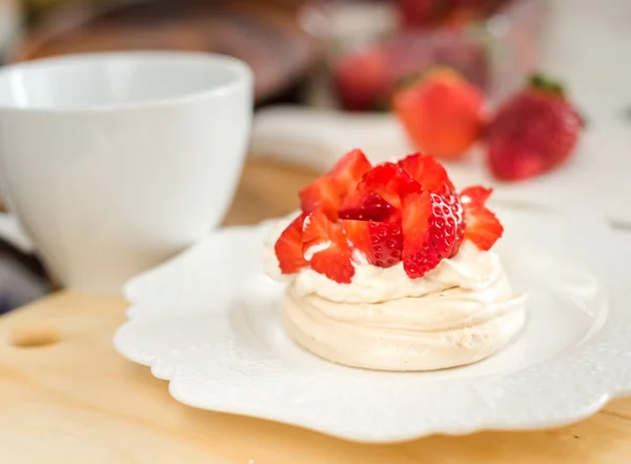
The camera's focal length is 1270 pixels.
A gripper closing on the whole strawberry at pixel column 532, row 132 needs an opening of about 4 centimetres.
A gripper closing on the pavlova dessert at pixel column 394, row 267 needs an opening of about 8 centimetres.
The nearer to the camera, of the hole in cutting board at pixel column 34, row 336 and the whole strawberry at pixel column 532, row 132, is the hole in cutting board.
The z-distance from the camera to the pavlova dessert at pixel column 394, row 267 is 38 centimetres.
